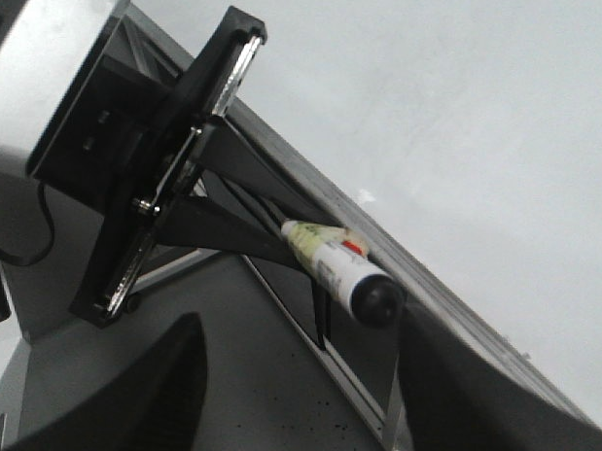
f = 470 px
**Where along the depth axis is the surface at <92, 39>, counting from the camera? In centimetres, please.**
around 14.1 centimetres

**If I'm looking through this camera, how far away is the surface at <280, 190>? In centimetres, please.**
around 20.0 centimetres

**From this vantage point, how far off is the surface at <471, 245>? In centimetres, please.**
around 29.0 centimetres

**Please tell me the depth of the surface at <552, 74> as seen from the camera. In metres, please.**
around 0.278 metres

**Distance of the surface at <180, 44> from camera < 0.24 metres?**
no

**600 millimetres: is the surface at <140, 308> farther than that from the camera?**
yes

